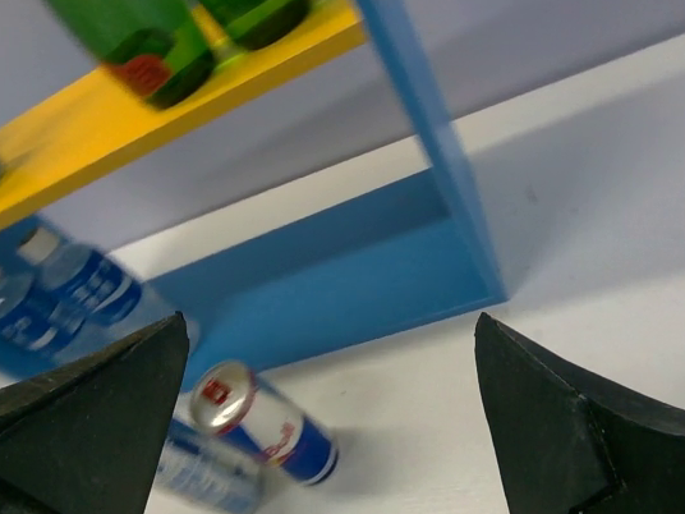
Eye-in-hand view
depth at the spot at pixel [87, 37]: 28.2 cm
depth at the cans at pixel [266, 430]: 35.0 cm
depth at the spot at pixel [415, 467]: 38.7 cm
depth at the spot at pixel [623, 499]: 6.7 cm
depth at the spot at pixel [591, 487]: 7.6 cm
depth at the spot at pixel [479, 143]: 58.2 cm
